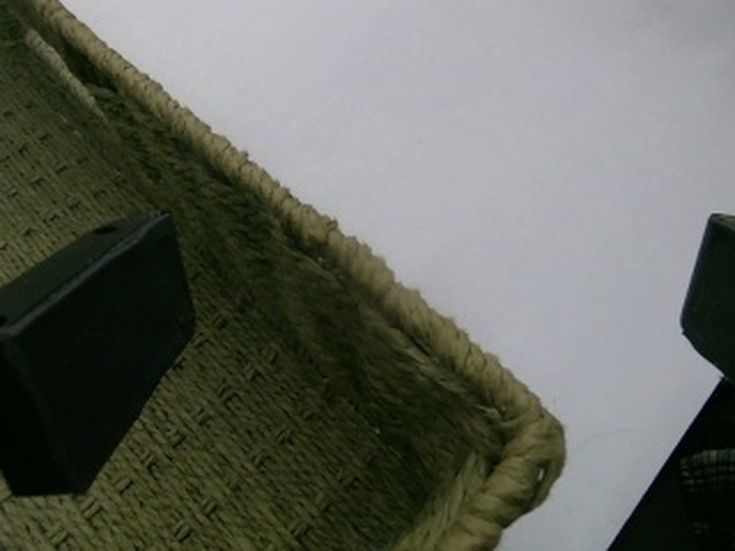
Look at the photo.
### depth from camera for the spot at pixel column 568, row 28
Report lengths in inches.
Somewhere near 13.6 inches.

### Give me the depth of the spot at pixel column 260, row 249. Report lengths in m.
I'd estimate 0.129 meters.

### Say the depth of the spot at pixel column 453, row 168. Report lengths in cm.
It's 26.7 centimeters away.

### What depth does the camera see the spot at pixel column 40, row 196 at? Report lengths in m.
Close to 0.245 meters.

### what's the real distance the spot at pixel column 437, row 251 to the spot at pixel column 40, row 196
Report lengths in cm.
It's about 18.9 centimeters.

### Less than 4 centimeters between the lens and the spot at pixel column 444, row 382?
No

